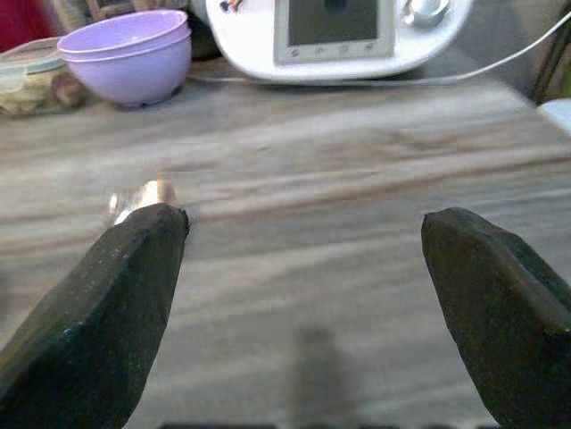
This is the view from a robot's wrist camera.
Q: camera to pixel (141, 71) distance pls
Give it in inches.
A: 14 inches.
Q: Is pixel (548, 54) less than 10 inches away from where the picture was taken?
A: No.
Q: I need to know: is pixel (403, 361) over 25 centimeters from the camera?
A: No.
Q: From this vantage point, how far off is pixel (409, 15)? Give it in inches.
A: 13 inches.
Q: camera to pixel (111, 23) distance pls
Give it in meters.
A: 0.41 meters.
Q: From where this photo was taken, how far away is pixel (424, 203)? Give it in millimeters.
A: 213 millimeters.
